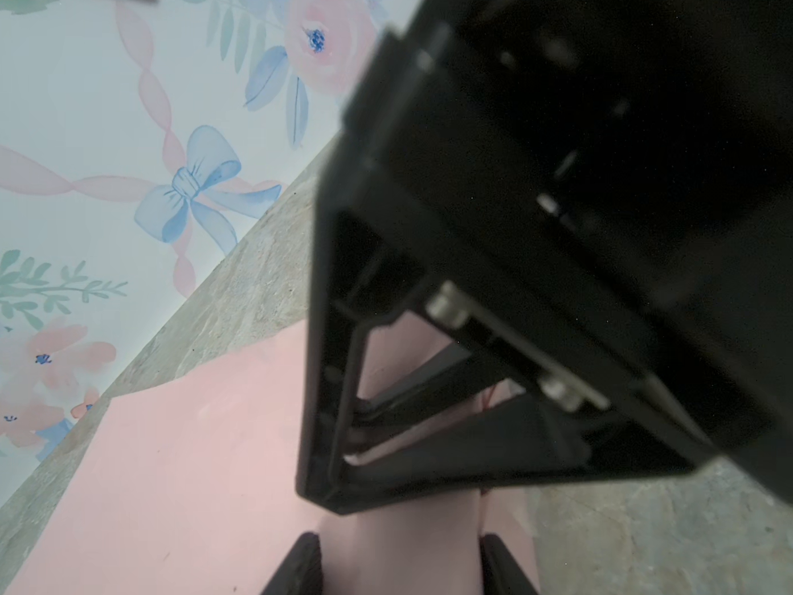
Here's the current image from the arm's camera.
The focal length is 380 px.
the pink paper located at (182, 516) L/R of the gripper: left
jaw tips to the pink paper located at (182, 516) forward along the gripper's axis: 0.03 meters
